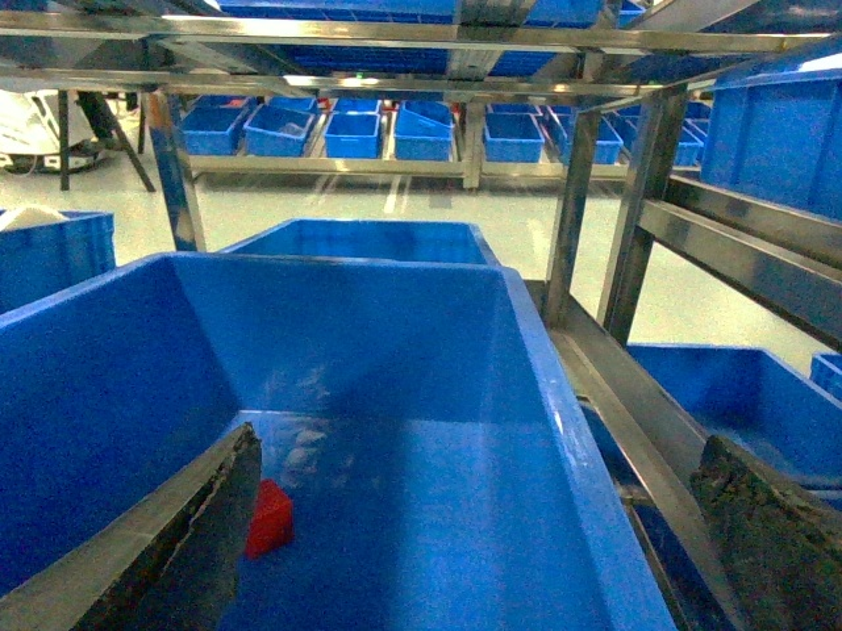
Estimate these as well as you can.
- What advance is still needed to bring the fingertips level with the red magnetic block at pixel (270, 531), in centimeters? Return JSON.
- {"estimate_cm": 17.5}
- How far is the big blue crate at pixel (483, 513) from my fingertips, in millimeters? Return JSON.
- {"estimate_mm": 361}
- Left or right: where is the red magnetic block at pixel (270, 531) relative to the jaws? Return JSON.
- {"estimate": "left"}
